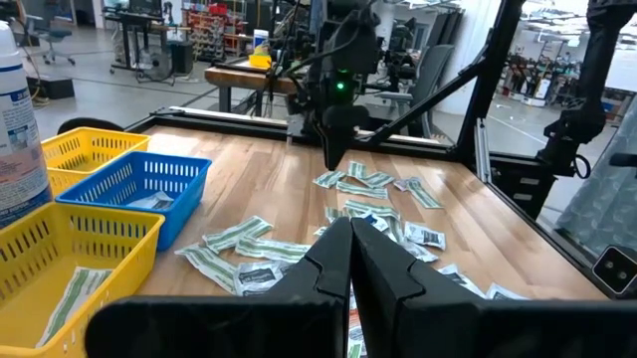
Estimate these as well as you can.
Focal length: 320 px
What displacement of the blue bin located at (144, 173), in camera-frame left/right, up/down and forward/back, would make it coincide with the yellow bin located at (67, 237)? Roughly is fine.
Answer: 0 inches to the left; 3 inches down; 5 inches back
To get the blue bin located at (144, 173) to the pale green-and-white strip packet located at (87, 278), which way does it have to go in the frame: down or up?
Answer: down
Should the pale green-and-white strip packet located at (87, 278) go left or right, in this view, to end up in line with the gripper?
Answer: right
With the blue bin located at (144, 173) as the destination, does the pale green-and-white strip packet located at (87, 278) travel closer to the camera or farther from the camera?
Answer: farther
